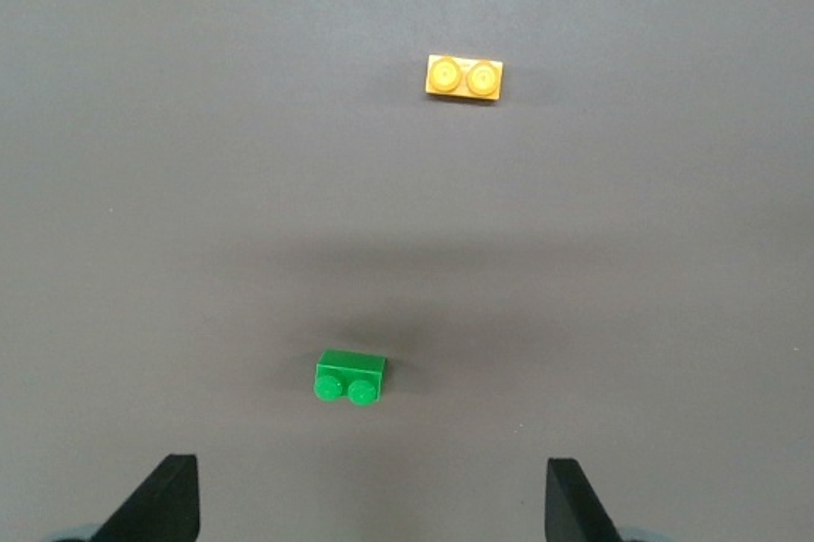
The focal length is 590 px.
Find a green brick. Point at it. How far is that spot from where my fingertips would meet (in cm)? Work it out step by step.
Where the fingertips would meet: at (375, 470), depth ≈ 16.4 cm
Green brick: at (344, 373), depth ≈ 55.9 cm
Forward = object depth − fingertip depth = 55.9 − 16.4 = 39.5 cm
Right of the fingertips ≈ -5.4 cm
Down from the fingertips ≈ 5.8 cm
Straight-line distance = √(forward² + right² + down²) = √(39.5² + (-5.4)² + 5.8²) = 40.3 cm
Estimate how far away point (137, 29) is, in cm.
53.5
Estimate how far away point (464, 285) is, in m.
0.576
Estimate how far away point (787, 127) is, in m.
0.525
